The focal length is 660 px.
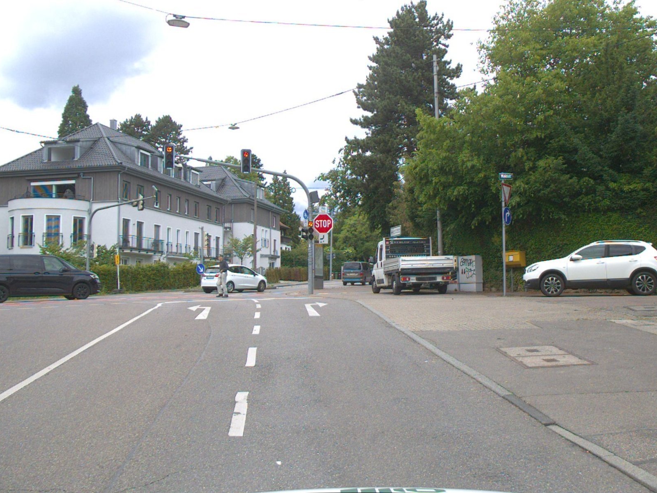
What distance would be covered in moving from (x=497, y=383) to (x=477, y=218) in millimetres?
18296

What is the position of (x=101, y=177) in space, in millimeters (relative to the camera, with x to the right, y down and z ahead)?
(-18716, -5413, 55562)

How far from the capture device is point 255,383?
23.9 ft

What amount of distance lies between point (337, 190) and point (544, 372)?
34.7 m

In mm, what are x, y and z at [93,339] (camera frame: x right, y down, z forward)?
(-3969, 1489, 11396)

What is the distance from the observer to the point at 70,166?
56388mm

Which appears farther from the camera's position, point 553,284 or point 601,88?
point 601,88

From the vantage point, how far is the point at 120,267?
46.6 metres

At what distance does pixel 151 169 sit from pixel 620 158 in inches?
1859

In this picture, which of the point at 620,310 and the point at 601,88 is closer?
the point at 620,310

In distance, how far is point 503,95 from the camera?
78.1 feet

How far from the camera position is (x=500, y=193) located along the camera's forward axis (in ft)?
81.6

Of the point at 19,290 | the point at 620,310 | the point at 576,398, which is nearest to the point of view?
the point at 576,398

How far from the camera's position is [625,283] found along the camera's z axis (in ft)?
63.7

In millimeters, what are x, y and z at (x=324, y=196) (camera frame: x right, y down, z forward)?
(-228, -3019, 41983)

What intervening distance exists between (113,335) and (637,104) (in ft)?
57.1

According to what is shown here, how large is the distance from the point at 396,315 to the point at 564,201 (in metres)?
11.5

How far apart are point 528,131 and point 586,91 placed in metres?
2.34

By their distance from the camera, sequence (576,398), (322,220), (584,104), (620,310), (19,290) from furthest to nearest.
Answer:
(322,220), (19,290), (584,104), (620,310), (576,398)

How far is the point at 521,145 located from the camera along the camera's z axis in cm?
2424

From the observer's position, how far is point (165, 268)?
5099 centimetres

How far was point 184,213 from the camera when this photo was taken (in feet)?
217
